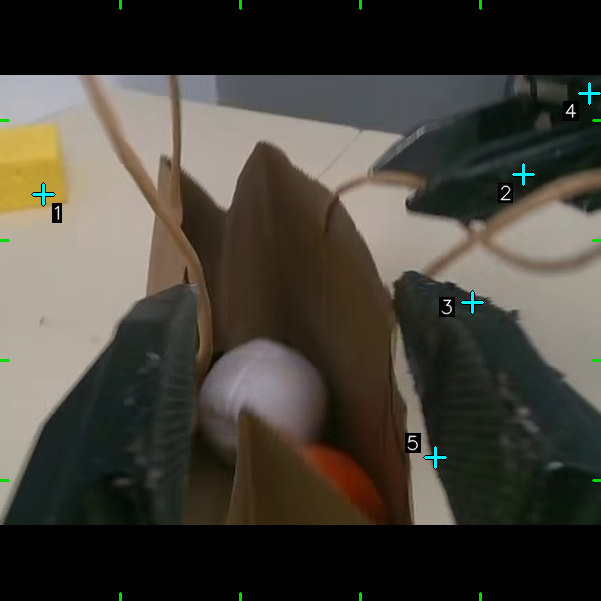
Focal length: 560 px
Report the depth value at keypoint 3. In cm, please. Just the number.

8.5

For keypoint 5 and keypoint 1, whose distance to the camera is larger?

keypoint 1

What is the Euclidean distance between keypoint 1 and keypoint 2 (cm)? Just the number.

48.3

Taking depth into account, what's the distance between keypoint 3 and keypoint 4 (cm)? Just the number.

16.3

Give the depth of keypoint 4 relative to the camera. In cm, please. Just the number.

20.6

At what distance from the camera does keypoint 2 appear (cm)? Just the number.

19.4

